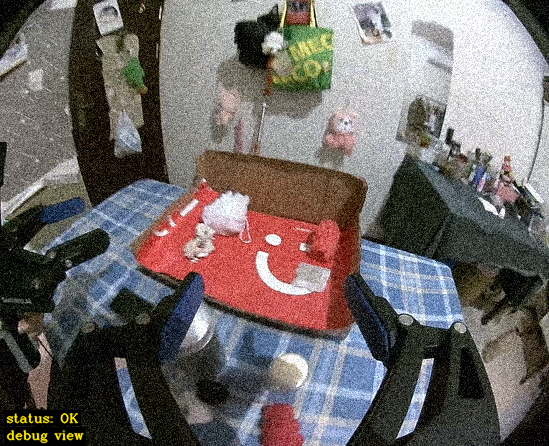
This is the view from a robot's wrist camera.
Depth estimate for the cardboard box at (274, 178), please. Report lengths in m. 0.44 m
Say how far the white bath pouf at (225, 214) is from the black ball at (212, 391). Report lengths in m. 0.30 m
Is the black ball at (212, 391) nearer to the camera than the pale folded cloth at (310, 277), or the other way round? The black ball
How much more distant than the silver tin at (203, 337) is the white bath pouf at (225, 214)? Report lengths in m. 0.25 m
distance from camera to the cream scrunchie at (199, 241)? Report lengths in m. 0.38 m
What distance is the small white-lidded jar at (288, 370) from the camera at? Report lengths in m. 0.17 m
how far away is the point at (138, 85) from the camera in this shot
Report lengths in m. 1.03 m
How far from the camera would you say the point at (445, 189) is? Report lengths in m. 0.68 m
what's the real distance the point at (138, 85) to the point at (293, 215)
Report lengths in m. 1.44 m
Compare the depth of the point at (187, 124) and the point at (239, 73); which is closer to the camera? The point at (239, 73)
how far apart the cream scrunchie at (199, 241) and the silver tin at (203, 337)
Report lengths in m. 0.25 m
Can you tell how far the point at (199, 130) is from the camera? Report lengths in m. 1.44 m
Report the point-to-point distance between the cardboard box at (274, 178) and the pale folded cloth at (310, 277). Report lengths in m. 0.22 m
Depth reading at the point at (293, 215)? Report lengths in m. 0.48 m
